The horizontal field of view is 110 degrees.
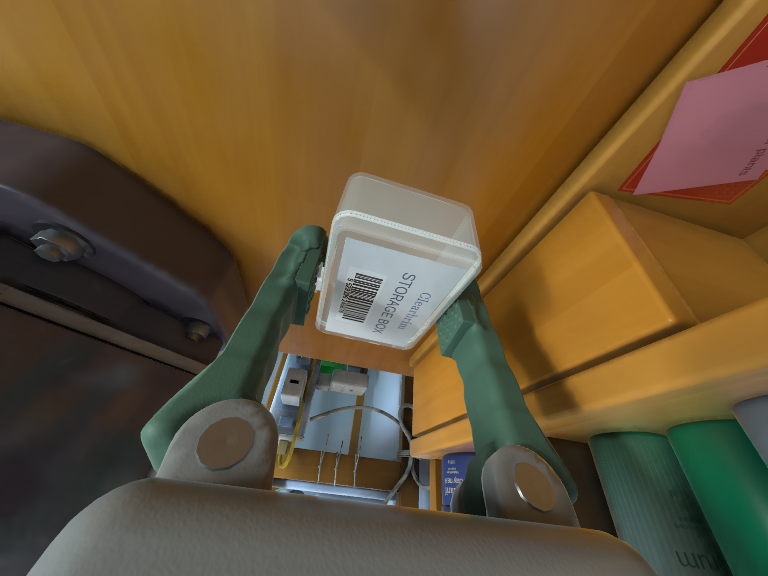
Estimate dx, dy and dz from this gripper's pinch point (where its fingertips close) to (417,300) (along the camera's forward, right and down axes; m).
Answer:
(-0.021, 0.014, 0.013)

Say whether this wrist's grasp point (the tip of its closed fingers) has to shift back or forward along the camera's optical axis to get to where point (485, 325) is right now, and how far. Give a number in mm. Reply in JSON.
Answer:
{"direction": "back", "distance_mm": 27}

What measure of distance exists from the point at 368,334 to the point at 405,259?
0.061 m

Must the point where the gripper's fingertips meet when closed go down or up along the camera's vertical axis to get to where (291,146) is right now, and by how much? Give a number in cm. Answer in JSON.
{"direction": "up", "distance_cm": 6.7}

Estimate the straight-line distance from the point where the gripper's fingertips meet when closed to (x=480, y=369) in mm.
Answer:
65

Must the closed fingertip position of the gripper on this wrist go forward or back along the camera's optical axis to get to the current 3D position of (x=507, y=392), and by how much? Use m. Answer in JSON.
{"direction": "back", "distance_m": 0.053}

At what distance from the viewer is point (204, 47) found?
0.372ft

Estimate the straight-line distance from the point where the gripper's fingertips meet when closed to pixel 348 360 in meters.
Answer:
0.261

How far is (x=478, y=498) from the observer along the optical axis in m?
0.063

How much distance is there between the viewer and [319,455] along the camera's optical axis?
1.396 feet

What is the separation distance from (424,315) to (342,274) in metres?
0.043

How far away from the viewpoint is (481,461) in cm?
6.9

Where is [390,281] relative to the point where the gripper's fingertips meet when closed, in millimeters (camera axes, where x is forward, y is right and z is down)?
(-29, 3, 5)

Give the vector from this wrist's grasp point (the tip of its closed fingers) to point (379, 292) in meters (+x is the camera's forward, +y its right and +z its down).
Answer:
(-0.023, -0.002, 0.009)

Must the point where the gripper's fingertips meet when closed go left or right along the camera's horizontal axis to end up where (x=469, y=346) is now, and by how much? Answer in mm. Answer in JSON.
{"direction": "right", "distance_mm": 33}

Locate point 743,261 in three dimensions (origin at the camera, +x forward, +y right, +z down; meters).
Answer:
(0.131, 0.174, -0.013)

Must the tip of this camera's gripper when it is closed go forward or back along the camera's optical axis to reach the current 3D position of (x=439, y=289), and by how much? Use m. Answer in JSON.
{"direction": "back", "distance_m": 0.028}

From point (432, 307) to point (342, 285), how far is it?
0.040 meters

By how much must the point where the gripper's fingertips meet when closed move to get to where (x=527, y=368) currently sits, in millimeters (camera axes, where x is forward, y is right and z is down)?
(11, 78, 51)

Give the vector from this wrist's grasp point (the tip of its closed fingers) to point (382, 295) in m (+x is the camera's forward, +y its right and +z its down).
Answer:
(-0.021, 0.000, 0.010)
